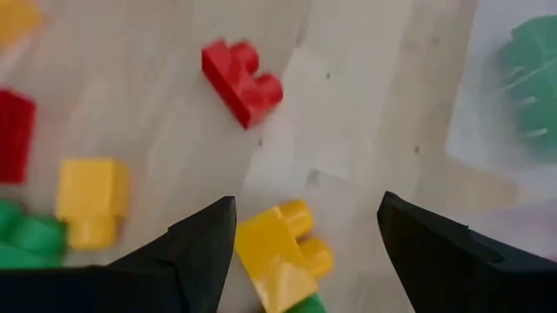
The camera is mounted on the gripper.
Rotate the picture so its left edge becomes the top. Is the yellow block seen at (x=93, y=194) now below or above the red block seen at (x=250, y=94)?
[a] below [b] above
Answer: b
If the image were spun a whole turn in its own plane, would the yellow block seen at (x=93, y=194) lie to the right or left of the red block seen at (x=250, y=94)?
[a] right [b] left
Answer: b
